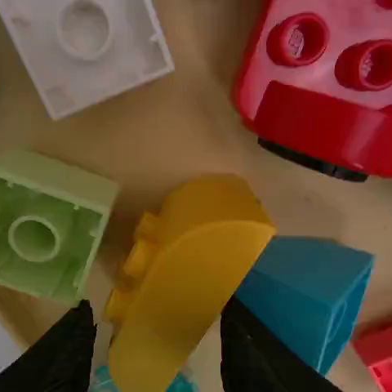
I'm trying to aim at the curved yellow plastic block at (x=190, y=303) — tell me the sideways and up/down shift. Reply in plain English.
Move 0.3in to the right and 0.7in up to align with the curved yellow plastic block at (x=190, y=303).

